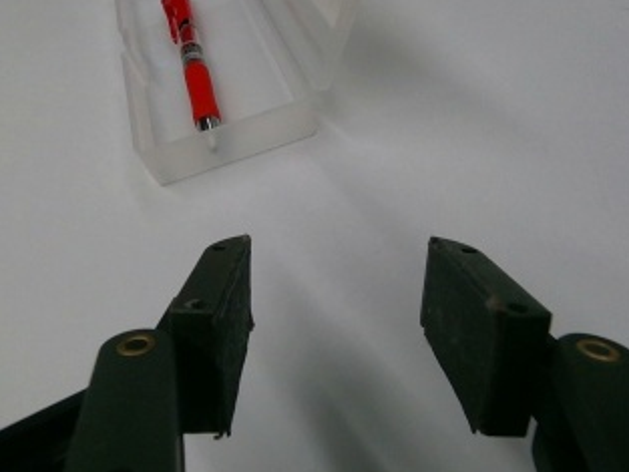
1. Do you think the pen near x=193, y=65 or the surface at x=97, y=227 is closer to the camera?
surface at x=97, y=227
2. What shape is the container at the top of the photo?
Rectangular, like a shallow box
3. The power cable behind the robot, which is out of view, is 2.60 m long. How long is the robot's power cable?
The power cable is 2.60 m long.
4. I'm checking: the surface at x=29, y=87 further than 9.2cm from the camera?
Yes
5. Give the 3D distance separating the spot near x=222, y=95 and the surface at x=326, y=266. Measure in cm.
10.5
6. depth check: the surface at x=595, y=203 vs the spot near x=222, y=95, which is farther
spot near x=222, y=95
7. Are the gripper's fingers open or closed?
The gripper's fingers are open, with a gap between them.
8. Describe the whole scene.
Two dark gripper fingers reach in from the bottom of the view over a plain white surface. Beyond them, near the top, a translucent plastic box holds a red pen with a silver-coloured tip.
